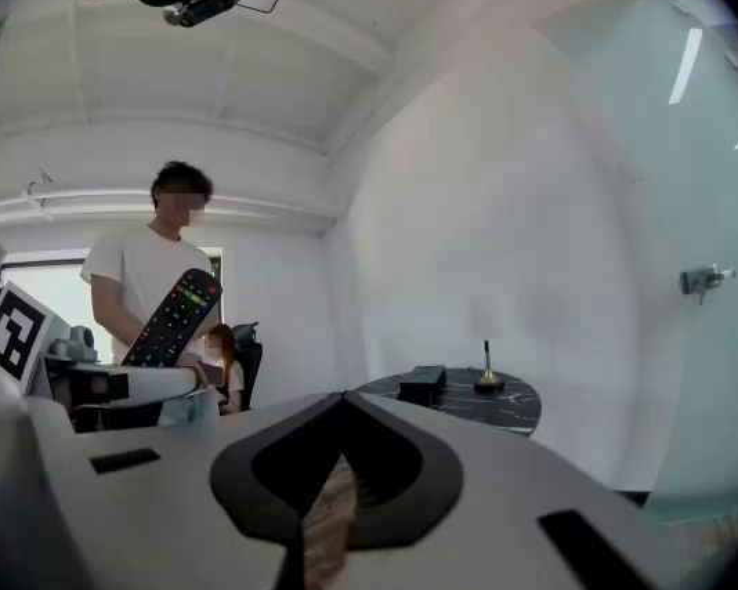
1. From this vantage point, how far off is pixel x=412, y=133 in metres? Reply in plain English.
Looking through the camera, pixel x=412, y=133 is about 1.23 m away.
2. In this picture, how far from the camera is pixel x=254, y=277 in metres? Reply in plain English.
The z-distance from the camera to pixel x=254, y=277 is 1.70 m.
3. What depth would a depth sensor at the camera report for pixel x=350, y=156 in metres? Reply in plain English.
The distance from the camera to pixel x=350, y=156 is 1.79 m.
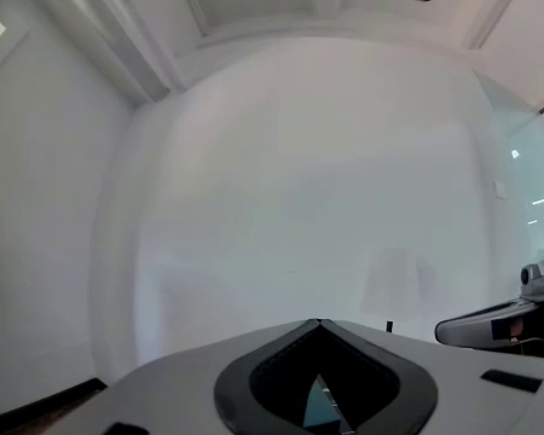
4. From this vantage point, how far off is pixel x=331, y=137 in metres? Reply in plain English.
Looking through the camera, pixel x=331, y=137 is about 0.74 m away.
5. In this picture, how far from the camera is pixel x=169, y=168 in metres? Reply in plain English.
The z-distance from the camera to pixel x=169, y=168 is 0.91 m.
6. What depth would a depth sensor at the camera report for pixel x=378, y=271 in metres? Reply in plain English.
The distance from the camera to pixel x=378, y=271 is 0.38 m.
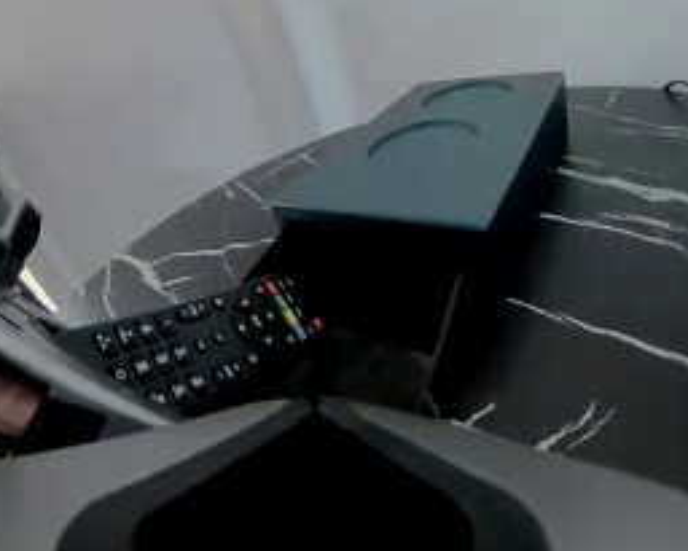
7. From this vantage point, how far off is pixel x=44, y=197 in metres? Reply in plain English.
Looking through the camera, pixel x=44, y=197 is about 1.20 m away.
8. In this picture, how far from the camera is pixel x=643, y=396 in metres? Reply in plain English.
The z-distance from the camera to pixel x=643, y=396 is 0.16 m.
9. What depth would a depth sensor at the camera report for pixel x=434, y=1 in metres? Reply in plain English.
The distance from the camera to pixel x=434, y=1 is 0.55 m.
